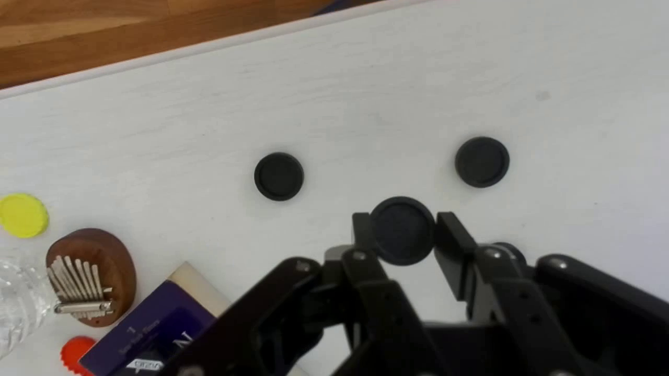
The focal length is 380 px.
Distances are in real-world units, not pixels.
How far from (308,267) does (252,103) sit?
14.8cm

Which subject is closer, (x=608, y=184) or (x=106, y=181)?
(x=608, y=184)

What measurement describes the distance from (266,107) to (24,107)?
0.16m

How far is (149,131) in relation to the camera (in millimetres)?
247

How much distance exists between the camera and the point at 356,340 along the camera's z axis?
10.5 centimetres

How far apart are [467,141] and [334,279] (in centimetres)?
14.9

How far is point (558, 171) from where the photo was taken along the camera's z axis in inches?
9.26

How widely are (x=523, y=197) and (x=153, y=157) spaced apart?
23.9 cm

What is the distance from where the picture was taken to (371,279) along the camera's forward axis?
109mm

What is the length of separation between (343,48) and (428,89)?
0.184 ft

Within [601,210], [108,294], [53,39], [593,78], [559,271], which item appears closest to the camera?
[559,271]

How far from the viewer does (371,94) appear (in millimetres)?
231

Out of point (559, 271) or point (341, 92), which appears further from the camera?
point (341, 92)

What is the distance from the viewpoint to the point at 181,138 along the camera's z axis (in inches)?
9.70

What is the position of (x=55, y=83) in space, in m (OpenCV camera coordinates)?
(-0.179, -0.068, 0.243)

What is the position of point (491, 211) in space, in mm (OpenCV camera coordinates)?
(98, 14, 246)

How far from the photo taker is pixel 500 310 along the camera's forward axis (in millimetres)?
93

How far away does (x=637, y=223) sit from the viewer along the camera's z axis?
0.789ft

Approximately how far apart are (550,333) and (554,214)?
18.5 centimetres

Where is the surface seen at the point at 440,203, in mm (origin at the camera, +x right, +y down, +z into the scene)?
(66, 8, 246)

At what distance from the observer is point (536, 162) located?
0.770 feet

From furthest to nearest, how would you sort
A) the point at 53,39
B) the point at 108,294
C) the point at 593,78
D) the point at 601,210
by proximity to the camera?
the point at 53,39
the point at 108,294
the point at 601,210
the point at 593,78

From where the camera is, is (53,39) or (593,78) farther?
(53,39)
